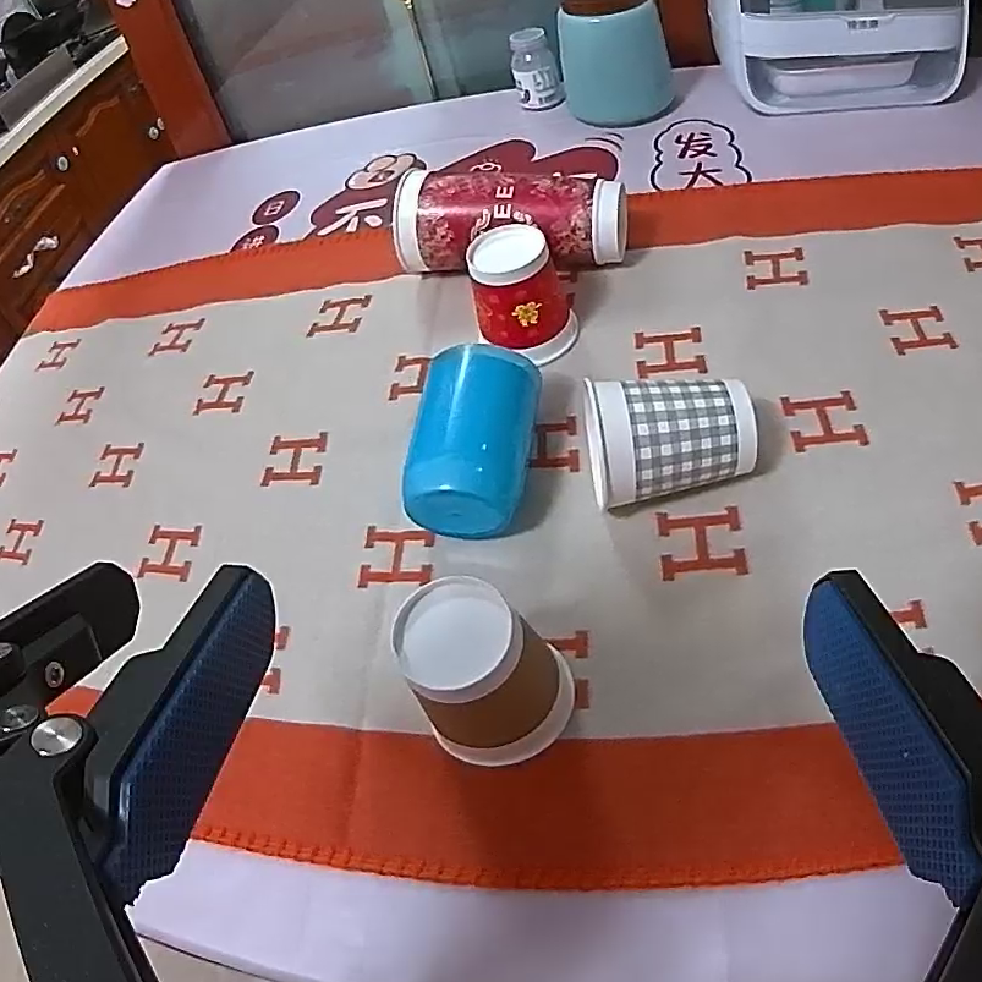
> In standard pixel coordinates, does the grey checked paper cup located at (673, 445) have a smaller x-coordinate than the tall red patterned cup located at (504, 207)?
No
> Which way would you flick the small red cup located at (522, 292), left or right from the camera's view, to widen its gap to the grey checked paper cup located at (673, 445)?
Left
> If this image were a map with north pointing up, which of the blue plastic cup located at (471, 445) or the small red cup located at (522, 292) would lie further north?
The small red cup
